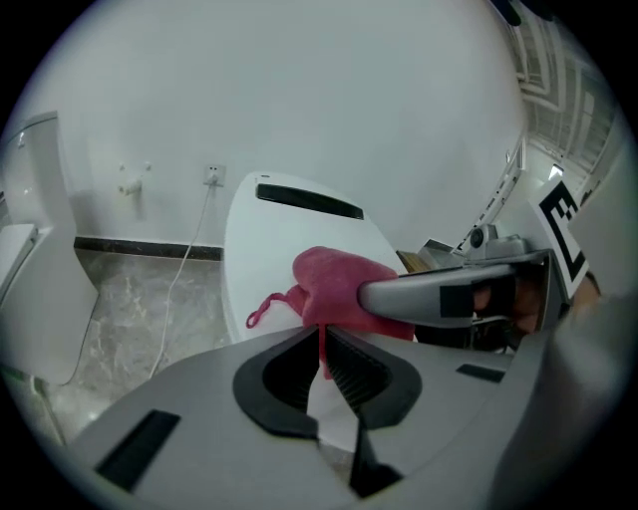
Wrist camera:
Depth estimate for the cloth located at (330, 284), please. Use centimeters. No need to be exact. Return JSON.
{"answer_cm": 12}

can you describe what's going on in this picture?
a gripper is reaching toward a pinkish-red cloth that's lying on a smooth white surface. behind it is a plain white wall, with a grey marbled floor off to the left. another gripper-like device with a black and white marker near it comes in from the right.

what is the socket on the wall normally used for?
plugging in electrical devices

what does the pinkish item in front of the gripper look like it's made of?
soft fabric

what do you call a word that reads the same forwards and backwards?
it's called a palindrome, like "level".

